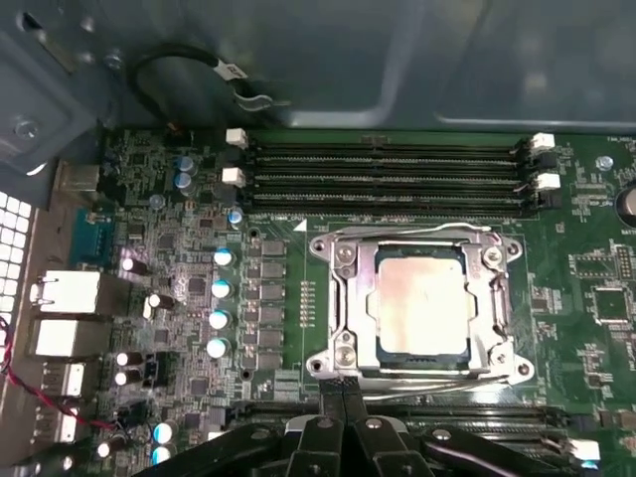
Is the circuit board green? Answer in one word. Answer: Yes
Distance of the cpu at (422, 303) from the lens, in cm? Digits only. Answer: 17.8
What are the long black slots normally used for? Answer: Holding memory modules
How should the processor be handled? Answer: By its edges, without touching the contacts
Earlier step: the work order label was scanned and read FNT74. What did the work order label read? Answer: FNT74
